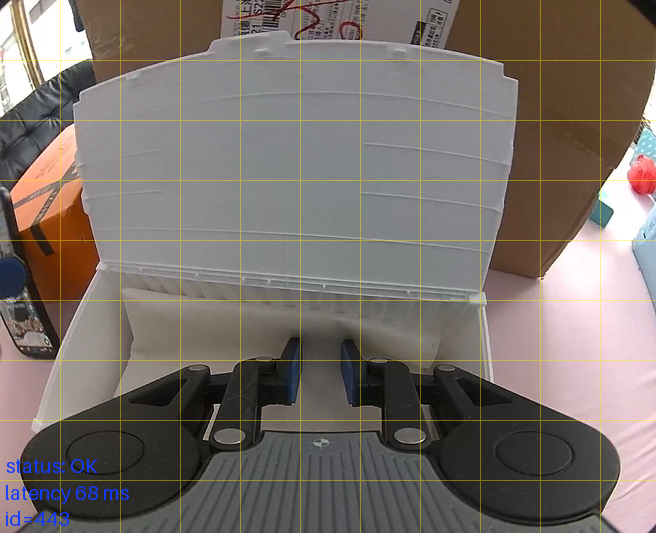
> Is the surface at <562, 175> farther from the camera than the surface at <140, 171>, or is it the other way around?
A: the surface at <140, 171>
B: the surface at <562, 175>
B
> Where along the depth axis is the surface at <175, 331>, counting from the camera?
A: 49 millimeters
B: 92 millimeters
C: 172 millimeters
C
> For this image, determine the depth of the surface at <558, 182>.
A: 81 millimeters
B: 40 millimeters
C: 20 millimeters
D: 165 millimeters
D
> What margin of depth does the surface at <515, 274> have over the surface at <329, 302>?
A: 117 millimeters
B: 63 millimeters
A
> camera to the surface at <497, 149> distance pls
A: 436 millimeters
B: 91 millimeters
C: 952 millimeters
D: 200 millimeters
B
